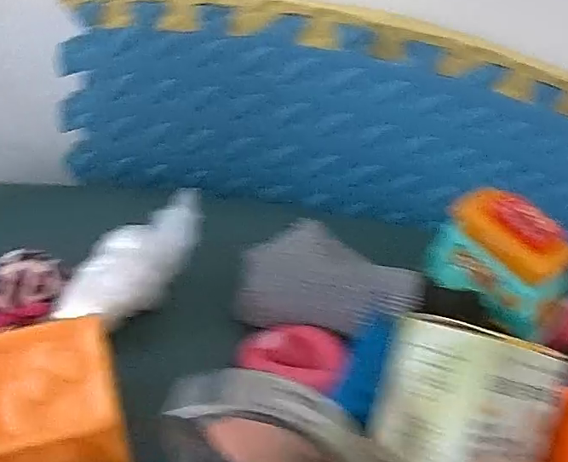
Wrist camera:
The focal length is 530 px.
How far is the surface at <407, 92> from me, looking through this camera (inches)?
About 14.0 inches from the camera.
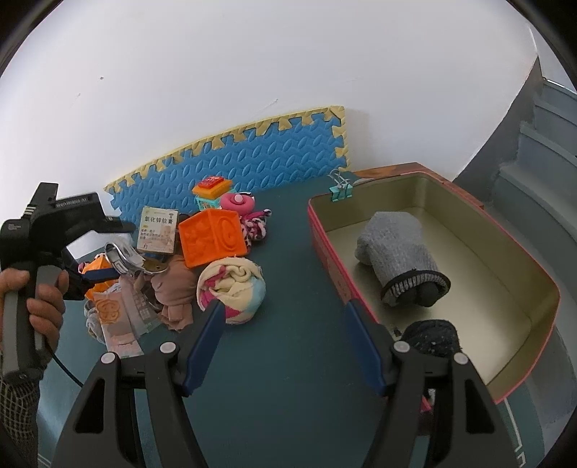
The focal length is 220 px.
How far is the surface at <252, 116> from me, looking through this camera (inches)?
About 15.8 inches from the camera.
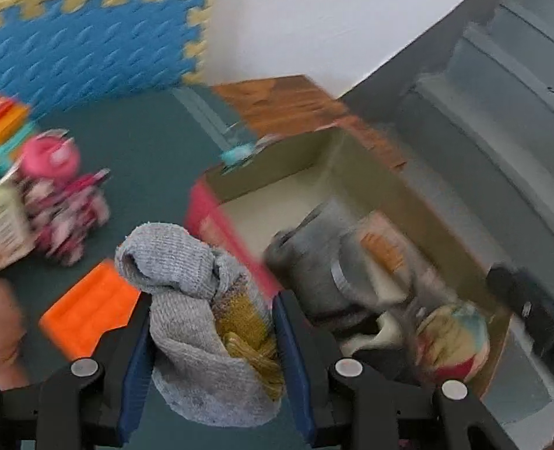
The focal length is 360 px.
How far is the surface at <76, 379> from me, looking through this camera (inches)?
About 2.6 inches from the camera.
